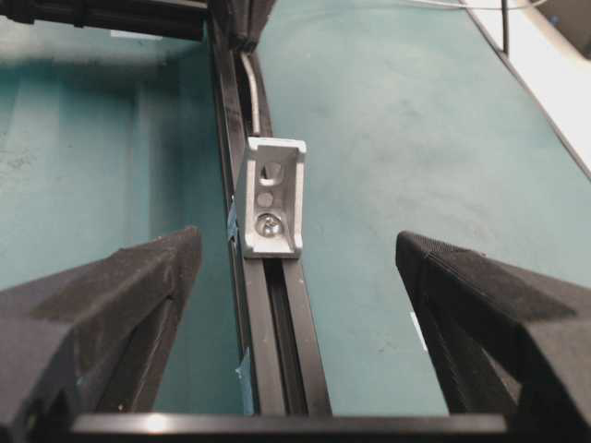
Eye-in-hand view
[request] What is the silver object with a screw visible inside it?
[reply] a metal bracket
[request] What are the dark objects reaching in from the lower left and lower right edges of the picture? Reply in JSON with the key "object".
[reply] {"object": "gripper fingers"}
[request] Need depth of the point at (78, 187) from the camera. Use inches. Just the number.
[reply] 9
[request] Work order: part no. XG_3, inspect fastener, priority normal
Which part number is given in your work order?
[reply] XG_3
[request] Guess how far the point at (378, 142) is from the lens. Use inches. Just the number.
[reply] 12
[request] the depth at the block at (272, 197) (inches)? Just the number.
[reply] 8
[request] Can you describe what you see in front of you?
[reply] A silver metal bracket sits on a long black grooved rail that runs away from me over a worn teal surface. My two dark gripper fingers are open on either side of the rail. Another dark bar and a thin rod can be seen toward the top.
